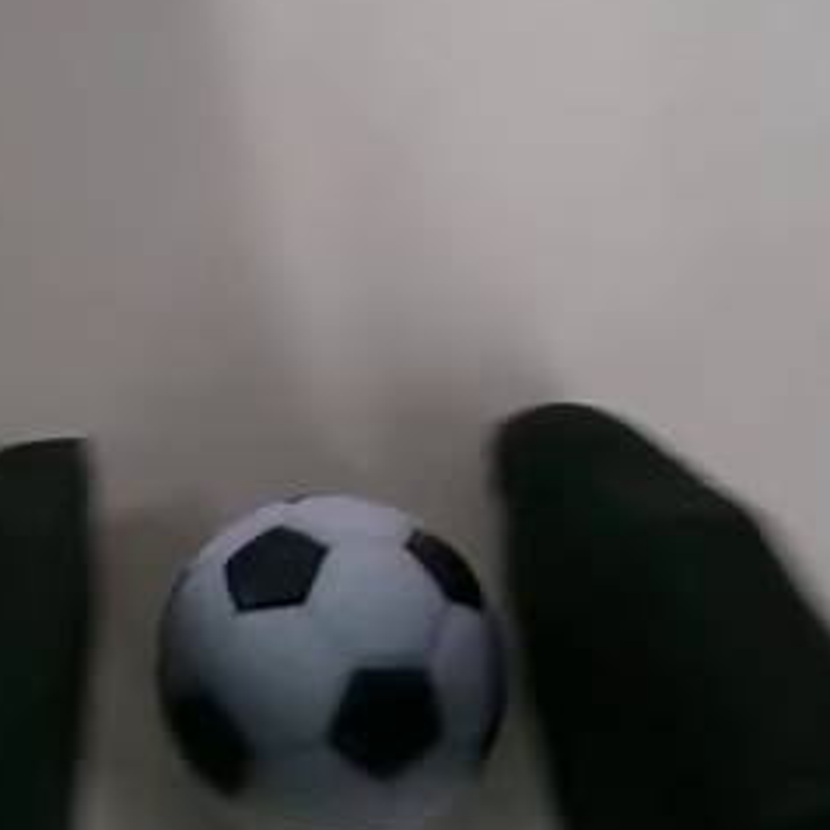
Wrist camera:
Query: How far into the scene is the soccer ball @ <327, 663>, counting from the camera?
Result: Its depth is about 8.1 cm.
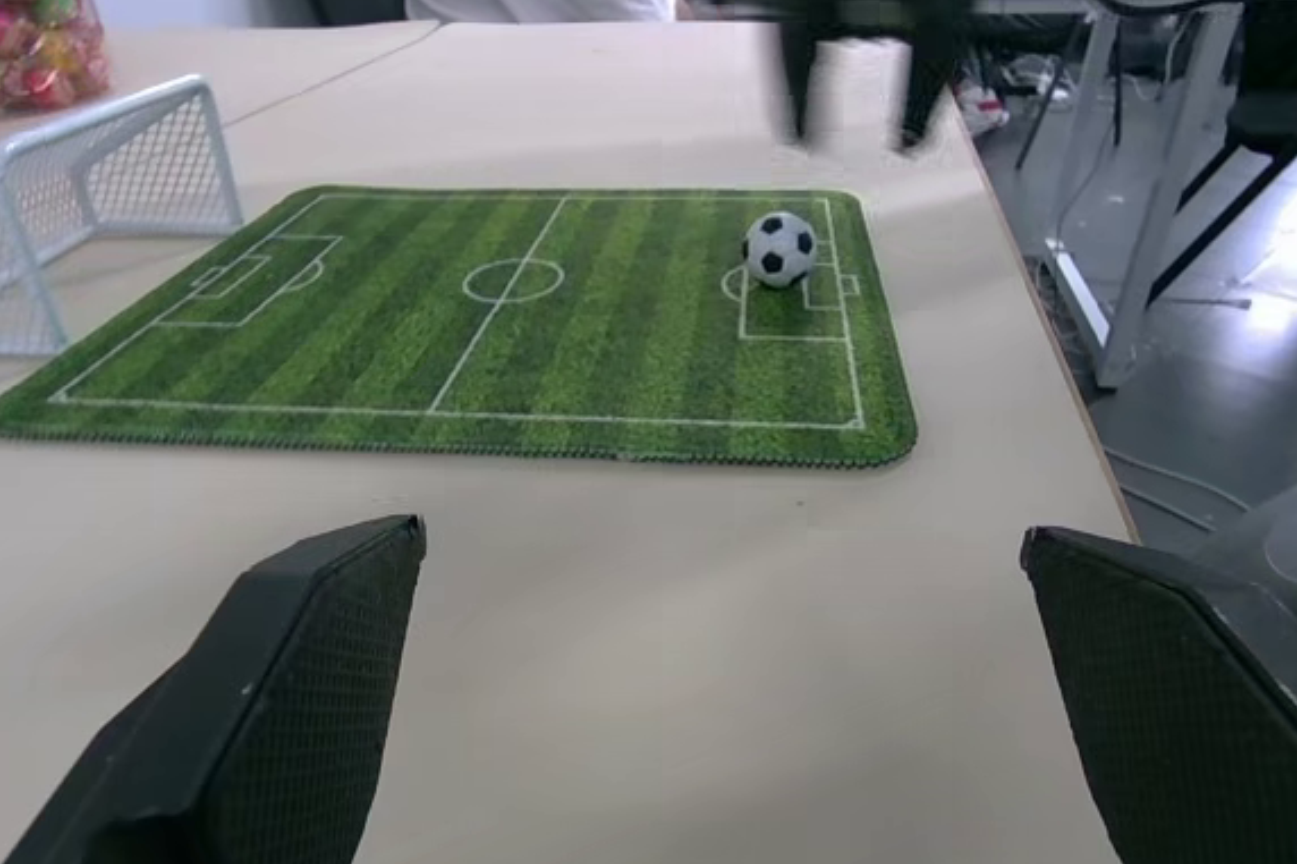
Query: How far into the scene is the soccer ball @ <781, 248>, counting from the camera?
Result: Its depth is about 26.1 cm.
